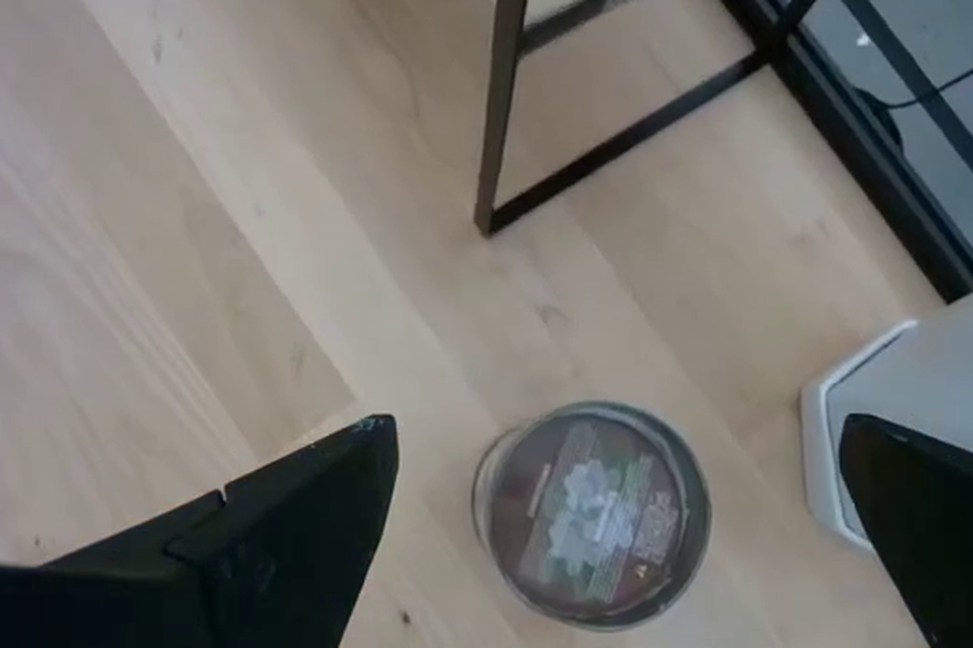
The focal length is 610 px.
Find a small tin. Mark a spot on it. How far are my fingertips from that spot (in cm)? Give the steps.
Where the fingertips would meet: pixel (616, 439), depth ≈ 10.9 cm
Small tin: pixel (592, 513), depth ≈ 20.8 cm
Forward = object depth - fingertip depth = 20.8 - 10.9 = 9.9 cm
Right of the fingertips ≈ 0.1 cm
Down from the fingertips ≈ 4.3 cm
Total distance = √(forward² + right² + down²) = √(9.9² + 0.1² + 4.3²) = 10.8 cm
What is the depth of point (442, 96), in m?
0.316
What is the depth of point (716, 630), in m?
0.288
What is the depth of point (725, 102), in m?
0.349
